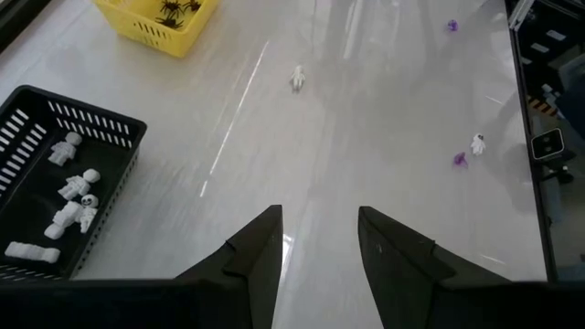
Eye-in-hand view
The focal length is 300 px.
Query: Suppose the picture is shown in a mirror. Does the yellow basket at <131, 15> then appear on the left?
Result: No
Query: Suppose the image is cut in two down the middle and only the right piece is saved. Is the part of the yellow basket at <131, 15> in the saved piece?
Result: No
